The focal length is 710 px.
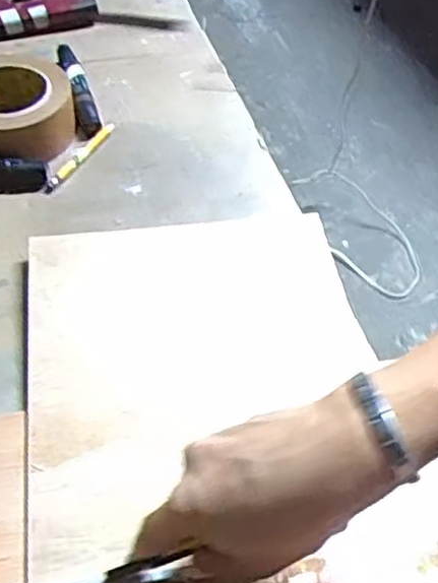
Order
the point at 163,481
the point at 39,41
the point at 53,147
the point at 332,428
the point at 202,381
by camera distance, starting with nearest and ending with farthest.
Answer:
the point at 332,428
the point at 163,481
the point at 202,381
the point at 53,147
the point at 39,41

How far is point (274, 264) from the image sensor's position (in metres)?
0.59

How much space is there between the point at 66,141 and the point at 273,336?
0.28 metres

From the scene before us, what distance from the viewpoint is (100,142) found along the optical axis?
0.67m

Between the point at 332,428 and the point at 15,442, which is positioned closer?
the point at 332,428

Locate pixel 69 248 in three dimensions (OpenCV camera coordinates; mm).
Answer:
(-120, -35, 571)

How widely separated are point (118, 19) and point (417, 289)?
3.260ft

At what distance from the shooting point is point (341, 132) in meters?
1.85

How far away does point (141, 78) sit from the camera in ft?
2.46

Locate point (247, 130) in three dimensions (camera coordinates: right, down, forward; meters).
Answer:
(0.028, -0.160, 0.694)

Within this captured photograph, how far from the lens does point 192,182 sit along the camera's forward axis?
25.45 inches

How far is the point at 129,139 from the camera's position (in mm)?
681

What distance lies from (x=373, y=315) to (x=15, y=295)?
1.11 meters

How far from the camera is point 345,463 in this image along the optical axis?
0.32m

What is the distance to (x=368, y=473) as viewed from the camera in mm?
316

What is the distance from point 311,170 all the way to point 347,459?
1474 millimetres

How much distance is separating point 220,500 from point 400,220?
1438 millimetres

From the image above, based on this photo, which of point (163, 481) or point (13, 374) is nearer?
point (163, 481)

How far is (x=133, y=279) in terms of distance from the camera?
56.0 centimetres

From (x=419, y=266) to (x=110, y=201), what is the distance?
112.6cm

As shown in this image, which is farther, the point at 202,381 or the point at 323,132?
the point at 323,132

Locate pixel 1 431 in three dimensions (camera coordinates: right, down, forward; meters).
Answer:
(-0.142, 0.091, 0.477)

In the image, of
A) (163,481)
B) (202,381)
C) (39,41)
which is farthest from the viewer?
(39,41)
